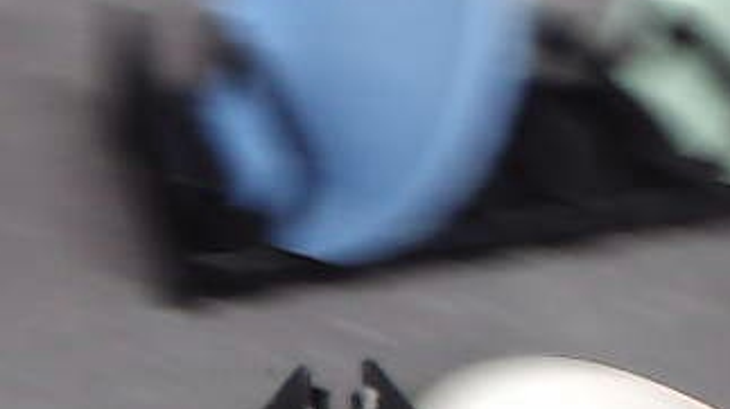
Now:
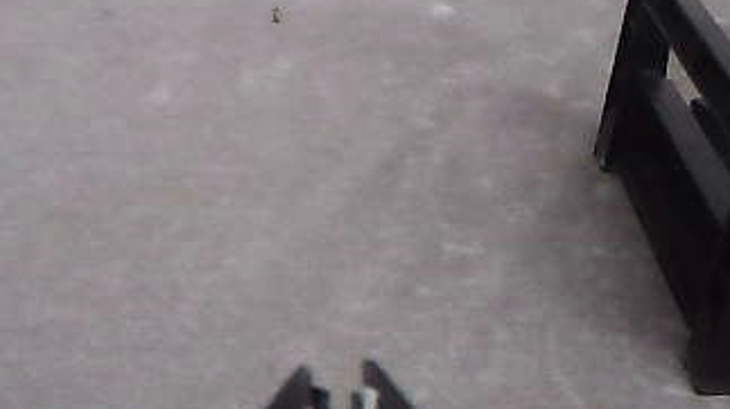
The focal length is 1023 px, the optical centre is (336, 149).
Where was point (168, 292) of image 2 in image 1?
out of view
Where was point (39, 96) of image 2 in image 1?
out of view
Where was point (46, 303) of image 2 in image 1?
out of view
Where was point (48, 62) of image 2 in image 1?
out of view
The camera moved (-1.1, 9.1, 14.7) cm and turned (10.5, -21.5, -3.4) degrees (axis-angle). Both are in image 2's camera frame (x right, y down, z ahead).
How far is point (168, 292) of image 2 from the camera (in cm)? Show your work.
Same point in image 1: out of view, so can't triangulate
Estimated depth ≈ 30.6 cm
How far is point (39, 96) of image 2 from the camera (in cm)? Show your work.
Same point in image 1: out of view, so can't triangulate
Estimated depth ≈ 39.9 cm
